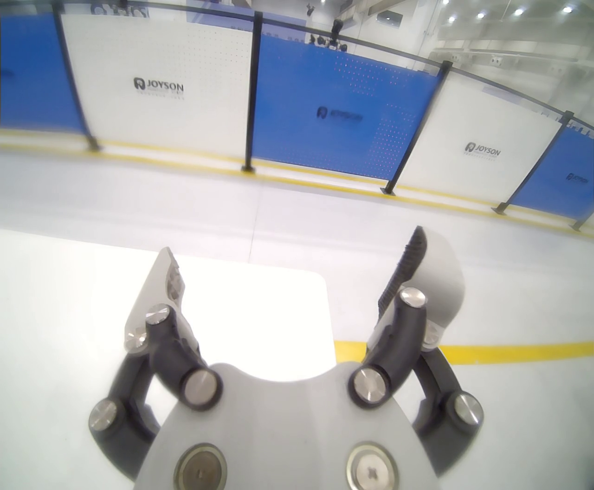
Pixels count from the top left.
Q1. Estimate the camera's range to pixel (98, 162). In feet, please. No need to be exact. Answer in a sentence.
A1. The depth is 6ft.

Q2. I want to know how far pixel (311, 14) is from the camera. In feet, please. No need to be exact. Tell me briefly.
A2. Depth: 5ft.

Q3. Range to pixel (493, 324) (feet)? No need to be exact. Answer in a sentence.
A3. Pixel (493, 324) sits about 4ft away.

Q4. Check whether pixel (171, 110) lies at a greater depth than pixel (450, 205).
A4. no

